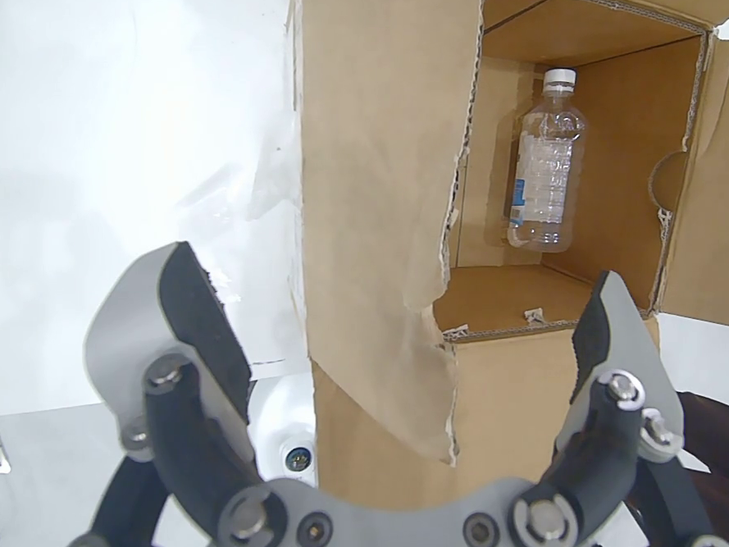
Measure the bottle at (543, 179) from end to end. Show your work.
True size ≈ 18.8 cm
Edges: (534, 252), (559, 68)
Size in pixels = √((559 - 534)² + (252 - 68)²) = 186 px
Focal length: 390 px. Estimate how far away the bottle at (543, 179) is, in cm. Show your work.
Depth = focal length × true size / size in pixels = 390 × 18.8 / 186 = 39.4 cm
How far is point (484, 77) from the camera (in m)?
0.40
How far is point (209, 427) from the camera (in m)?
0.07
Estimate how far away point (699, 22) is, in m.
0.28
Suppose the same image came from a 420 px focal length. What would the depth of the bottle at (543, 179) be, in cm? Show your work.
Depth = focal length × true size / size in pixels = 420 × 18.8 / 186 = 42.5 cm
